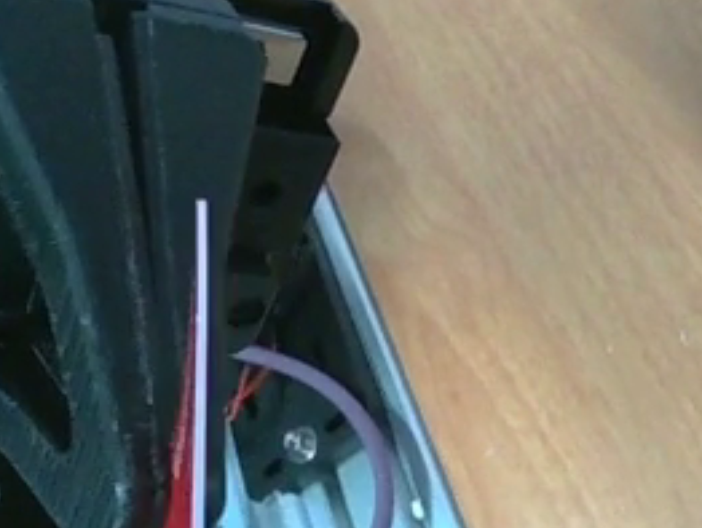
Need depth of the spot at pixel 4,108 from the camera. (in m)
About 0.126 m.
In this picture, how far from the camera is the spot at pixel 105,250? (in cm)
Around 12.1 cm.
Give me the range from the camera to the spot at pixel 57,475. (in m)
0.123 m or so.
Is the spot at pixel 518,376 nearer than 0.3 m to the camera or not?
No
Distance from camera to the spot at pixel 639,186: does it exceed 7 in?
Yes
